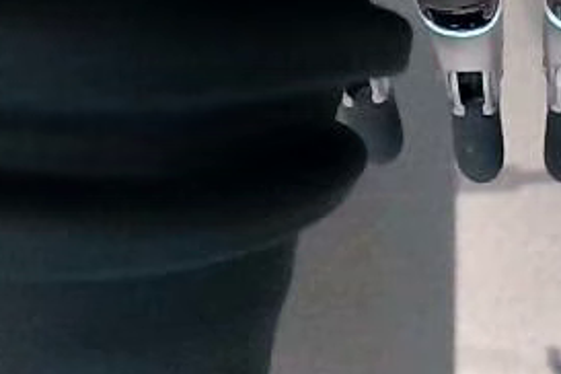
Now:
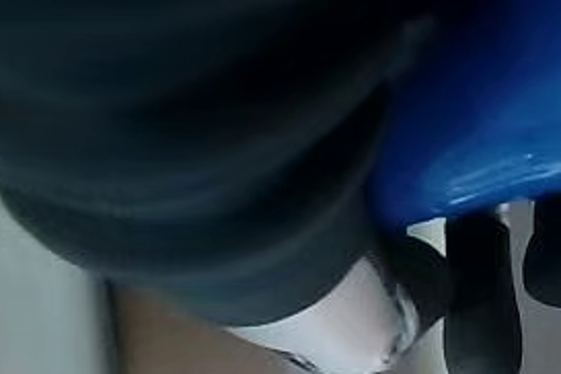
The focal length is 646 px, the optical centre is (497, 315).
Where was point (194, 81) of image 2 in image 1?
on the gripper
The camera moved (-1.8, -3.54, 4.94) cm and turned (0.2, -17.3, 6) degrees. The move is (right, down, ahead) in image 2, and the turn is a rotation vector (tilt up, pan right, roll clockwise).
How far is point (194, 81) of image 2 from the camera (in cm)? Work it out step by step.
Match in image 1: it moves with the camera, so can't triangulate
Depth ≈ 5.2 cm
